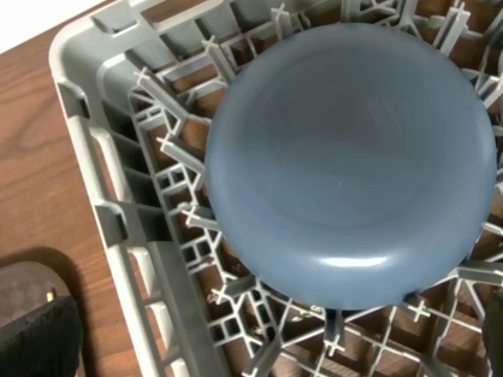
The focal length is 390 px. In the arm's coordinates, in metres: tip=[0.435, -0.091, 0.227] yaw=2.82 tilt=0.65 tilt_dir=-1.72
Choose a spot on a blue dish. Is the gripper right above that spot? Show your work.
Blue dish: at (351, 168)
Where the gripper would land: (317, 293)
Offset right in the picture ≈ 0.022 m
Offset up in the picture ≈ 0.071 m
Picture right, in the arm's axes = (cos(yaw), sin(yaw)) = (cos(2.82), sin(2.82)) = (-0.949, 0.316)
Picture up, in the arm's axes = (-sin(yaw), cos(yaw)) = (-0.316, -0.949)
Move = offset right * picture right + offset up * picture up = 0.022 * (-0.949, 0.316) + 0.071 * (-0.316, -0.949) = (-0.043, -0.060) m
New position = tip + move = (0.435, -0.091) + (-0.043, -0.060) = (0.392, -0.151) m
Length of the move = sqrt((-0.043)^2 + (-0.060)^2) = 0.074 m
Lined up (within 0.02 m)? 0.074 >= 0.02, so no
